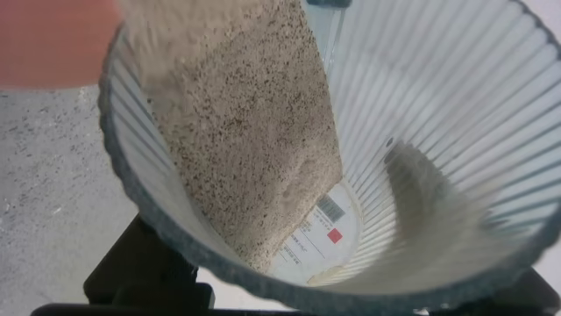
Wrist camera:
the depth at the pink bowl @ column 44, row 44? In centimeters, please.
Estimated at 9.1 centimeters.
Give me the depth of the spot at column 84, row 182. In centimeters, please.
Somewhere near 28.4 centimeters.
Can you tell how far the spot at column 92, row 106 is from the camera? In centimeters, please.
It's about 21.8 centimeters away.
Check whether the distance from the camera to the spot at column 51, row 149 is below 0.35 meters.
yes
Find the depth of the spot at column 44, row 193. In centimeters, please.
Estimated at 24.6 centimeters.
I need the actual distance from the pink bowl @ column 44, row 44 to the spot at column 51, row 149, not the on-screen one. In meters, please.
I get 0.159 meters.
